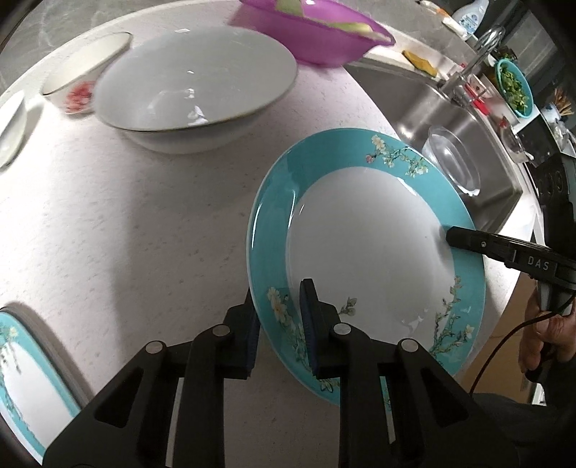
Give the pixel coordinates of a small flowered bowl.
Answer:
[83,83]

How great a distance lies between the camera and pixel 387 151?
0.158 metres

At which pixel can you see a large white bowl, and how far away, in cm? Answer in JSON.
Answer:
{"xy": [194, 94], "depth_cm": 19.0}

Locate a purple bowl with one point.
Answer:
(309, 32)

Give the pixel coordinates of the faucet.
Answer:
(472, 68)

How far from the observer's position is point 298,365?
8.8 cm

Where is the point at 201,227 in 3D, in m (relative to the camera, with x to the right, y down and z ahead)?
(-0.056, -0.004, 0.152)

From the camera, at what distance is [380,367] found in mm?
63

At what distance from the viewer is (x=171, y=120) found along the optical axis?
174mm

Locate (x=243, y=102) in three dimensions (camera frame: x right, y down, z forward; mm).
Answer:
(-36, -131, 193)

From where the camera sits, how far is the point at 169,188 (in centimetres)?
15.6

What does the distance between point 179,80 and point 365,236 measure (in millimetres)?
255

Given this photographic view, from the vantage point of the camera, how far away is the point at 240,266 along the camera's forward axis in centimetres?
15.1

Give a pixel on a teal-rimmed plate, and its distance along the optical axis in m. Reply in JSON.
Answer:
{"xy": [364, 252], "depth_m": 0.149}

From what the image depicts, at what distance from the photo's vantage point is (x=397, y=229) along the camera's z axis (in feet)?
0.520

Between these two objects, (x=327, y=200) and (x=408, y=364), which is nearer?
(x=408, y=364)

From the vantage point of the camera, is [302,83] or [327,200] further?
[302,83]

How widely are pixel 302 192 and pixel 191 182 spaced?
8.6 centimetres

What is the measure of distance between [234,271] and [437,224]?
7.00 inches

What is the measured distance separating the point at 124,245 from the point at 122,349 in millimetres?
77

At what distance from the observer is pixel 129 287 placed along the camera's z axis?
12.8 centimetres

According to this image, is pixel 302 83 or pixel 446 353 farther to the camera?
pixel 302 83
